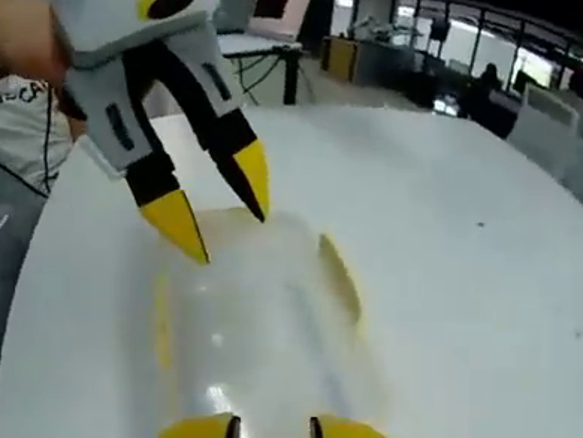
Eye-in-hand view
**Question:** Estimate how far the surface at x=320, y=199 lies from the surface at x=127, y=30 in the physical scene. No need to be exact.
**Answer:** 31 centimeters

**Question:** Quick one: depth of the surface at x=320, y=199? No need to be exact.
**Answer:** 40 centimeters

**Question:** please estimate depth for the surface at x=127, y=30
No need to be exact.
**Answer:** 11 centimeters

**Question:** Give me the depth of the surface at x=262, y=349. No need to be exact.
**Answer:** 22 centimeters

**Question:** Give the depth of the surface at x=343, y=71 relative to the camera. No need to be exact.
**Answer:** 471 centimeters

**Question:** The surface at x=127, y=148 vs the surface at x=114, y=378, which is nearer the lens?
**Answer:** the surface at x=127, y=148

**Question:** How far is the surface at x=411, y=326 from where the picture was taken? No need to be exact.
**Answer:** 25 centimeters

